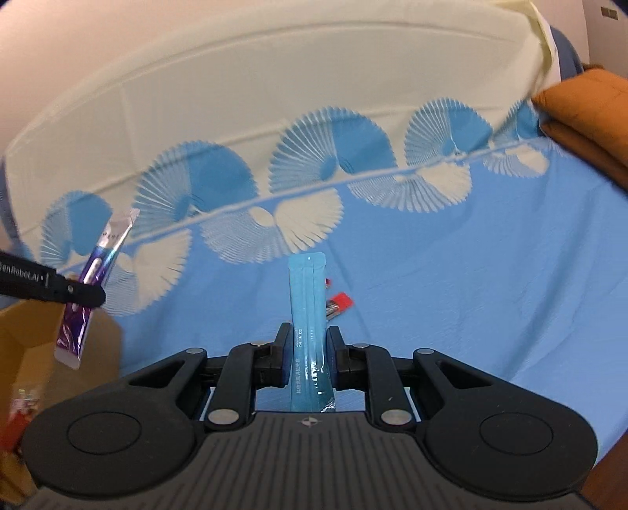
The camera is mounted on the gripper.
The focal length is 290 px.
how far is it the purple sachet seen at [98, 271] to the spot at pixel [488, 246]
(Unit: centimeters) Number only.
49.3
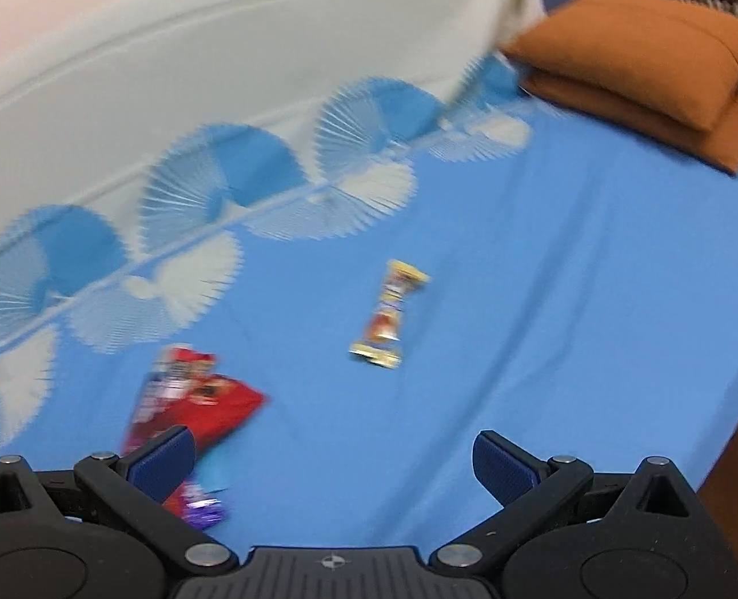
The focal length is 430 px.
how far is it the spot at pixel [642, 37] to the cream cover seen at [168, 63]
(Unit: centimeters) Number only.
81.7
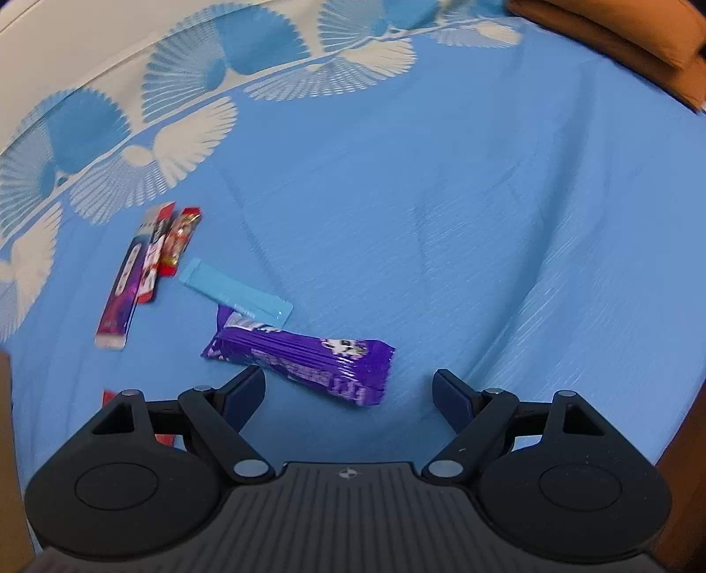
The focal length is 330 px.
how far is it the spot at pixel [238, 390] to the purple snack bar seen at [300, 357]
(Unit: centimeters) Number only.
4.8
